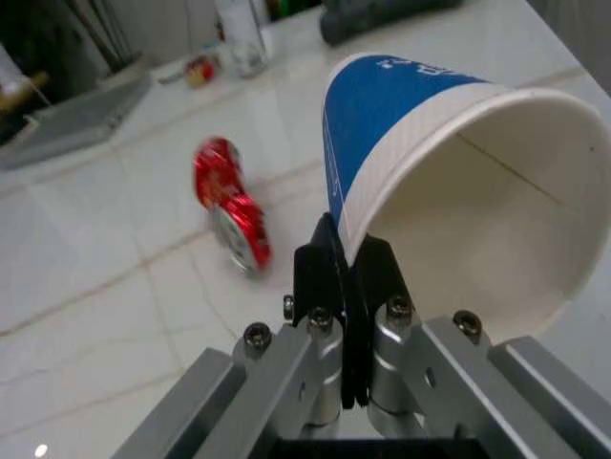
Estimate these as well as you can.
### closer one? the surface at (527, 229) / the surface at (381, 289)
The surface at (381, 289)

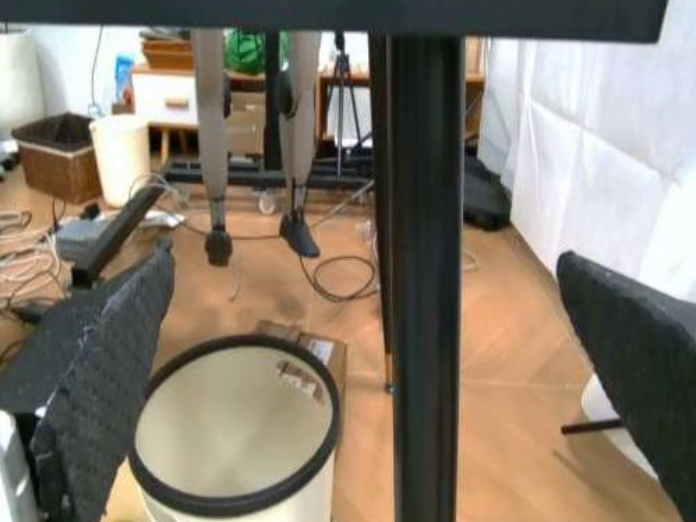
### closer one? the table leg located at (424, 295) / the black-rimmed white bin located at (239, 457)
The table leg

